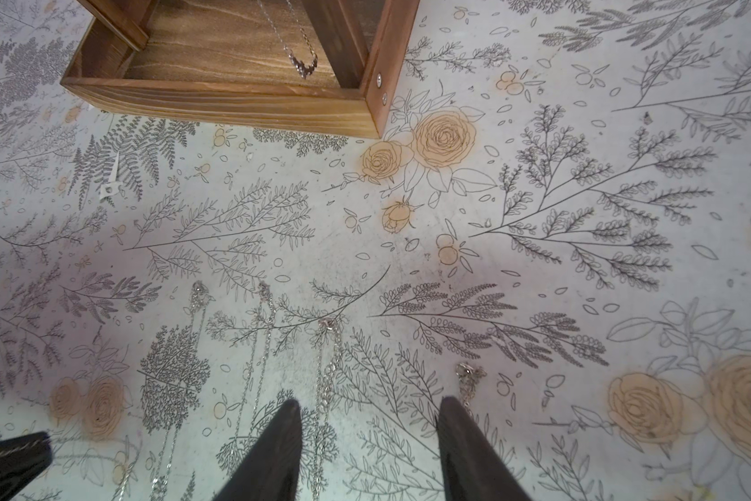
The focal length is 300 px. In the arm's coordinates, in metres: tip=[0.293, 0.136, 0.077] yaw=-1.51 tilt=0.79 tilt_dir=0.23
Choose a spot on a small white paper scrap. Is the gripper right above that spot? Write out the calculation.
Small white paper scrap: pixel (111, 186)
Spot straight below the gripper: (389, 393)
Gap right in the image: about -0.237 m
Gap up in the image: about 0.140 m
Image right, in the arm's axes = (cos(yaw), sin(yaw)) = (cos(-1.51), sin(-1.51)) = (0.061, -0.998)
Image up, in the arm's axes = (-sin(yaw), cos(yaw)) = (0.998, 0.061)
Move = gap right * image right + gap up * image up = -0.237 * (0.061, -0.998) + 0.140 * (0.998, 0.061) = (0.125, 0.245) m
Goal = tip + move = (0.293, 0.136) + (0.125, 0.245) = (0.418, 0.381) m
Distance to move = sqrt(0.125^2 + 0.245^2) = 0.275 m
Lined up (within 0.02 m)? 0.275 >= 0.02, so no
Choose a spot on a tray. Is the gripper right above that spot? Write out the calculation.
Tray: pixel (221, 98)
Spot straight below the gripper: (389, 393)
Gap right in the image: about -0.110 m
Gap up in the image: about 0.170 m
Image right, in the arm's axes = (cos(yaw), sin(yaw)) = (cos(-1.51), sin(-1.51)) = (0.061, -0.998)
Image up, in the arm's axes = (-sin(yaw), cos(yaw)) = (0.998, 0.061)
Move = gap right * image right + gap up * image up = -0.110 * (0.061, -0.998) + 0.170 * (0.998, 0.061) = (0.163, 0.120) m
Goal = tip + move = (0.293, 0.136) + (0.163, 0.120) = (0.456, 0.256) m
Distance to move = sqrt(0.163^2 + 0.120^2) = 0.202 m
Lined up (within 0.02 m)? 0.202 >= 0.02, so no
